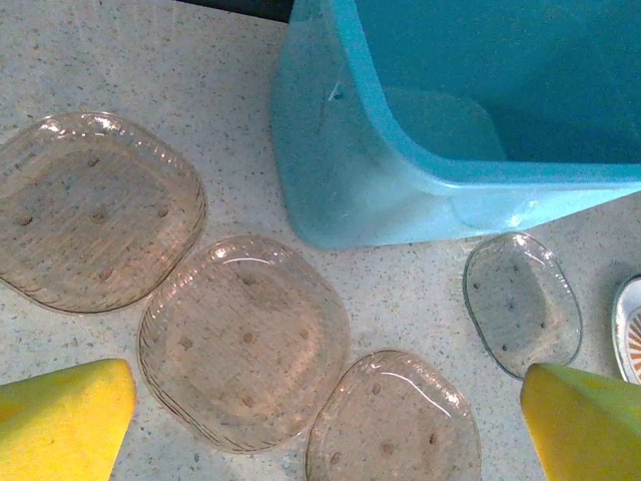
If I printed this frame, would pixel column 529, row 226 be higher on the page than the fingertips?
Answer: yes
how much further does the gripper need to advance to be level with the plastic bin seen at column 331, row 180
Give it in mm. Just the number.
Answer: 177
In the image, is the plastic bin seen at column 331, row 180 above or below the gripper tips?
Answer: above
